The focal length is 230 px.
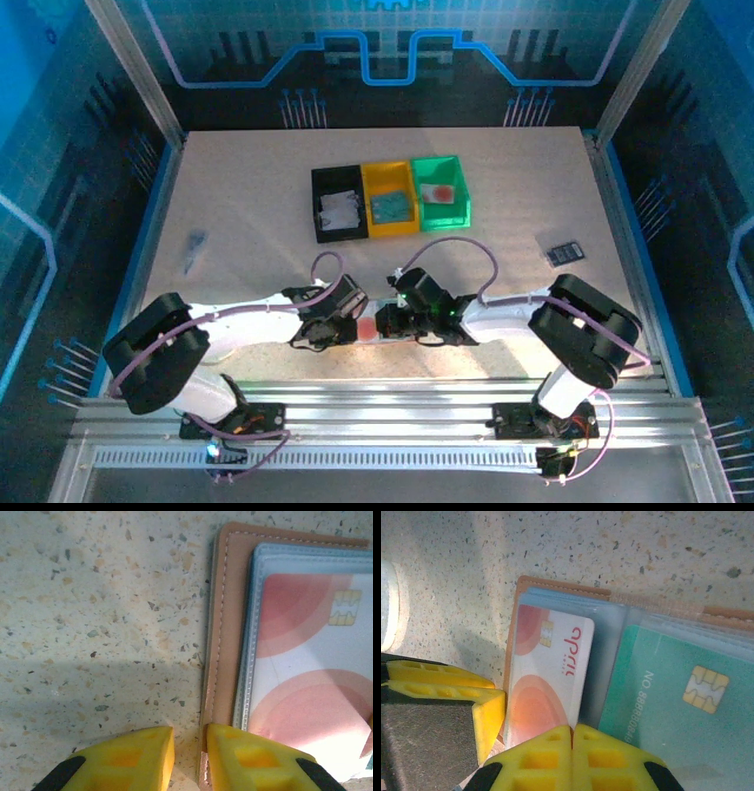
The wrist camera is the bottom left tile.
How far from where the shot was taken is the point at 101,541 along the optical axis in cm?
6.9

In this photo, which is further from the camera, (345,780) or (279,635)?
(345,780)

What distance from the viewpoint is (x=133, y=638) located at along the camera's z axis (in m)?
0.078

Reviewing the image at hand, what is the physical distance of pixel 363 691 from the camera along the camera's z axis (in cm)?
9.1

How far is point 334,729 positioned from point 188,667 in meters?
0.068

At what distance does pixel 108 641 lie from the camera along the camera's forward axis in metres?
0.077

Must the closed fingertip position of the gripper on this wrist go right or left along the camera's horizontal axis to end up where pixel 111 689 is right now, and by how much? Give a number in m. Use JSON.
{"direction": "left", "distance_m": 0.028}

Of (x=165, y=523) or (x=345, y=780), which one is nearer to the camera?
(x=165, y=523)

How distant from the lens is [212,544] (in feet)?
0.246

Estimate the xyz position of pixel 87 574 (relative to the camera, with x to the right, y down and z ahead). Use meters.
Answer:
(-0.031, -0.024, 0.070)

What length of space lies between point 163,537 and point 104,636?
0.037m

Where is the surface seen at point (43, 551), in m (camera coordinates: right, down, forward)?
(-0.042, -0.029, 0.067)

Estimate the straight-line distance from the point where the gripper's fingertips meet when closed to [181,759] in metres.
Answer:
0.011

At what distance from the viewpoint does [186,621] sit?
80 mm

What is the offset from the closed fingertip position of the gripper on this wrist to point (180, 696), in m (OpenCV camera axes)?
(-0.004, -0.017, -0.007)

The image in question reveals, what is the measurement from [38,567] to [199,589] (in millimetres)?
50

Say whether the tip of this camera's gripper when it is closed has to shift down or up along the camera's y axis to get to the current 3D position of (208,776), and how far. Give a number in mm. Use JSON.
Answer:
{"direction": "down", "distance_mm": 20}

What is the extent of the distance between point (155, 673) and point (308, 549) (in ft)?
0.218

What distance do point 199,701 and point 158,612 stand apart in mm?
37

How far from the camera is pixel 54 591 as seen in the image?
0.229ft

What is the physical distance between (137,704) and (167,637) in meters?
0.027

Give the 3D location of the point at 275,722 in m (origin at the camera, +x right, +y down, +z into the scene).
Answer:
(0.035, 0.028, 0.088)

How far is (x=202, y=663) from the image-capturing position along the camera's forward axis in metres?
0.085

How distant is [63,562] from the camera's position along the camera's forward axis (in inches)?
2.69
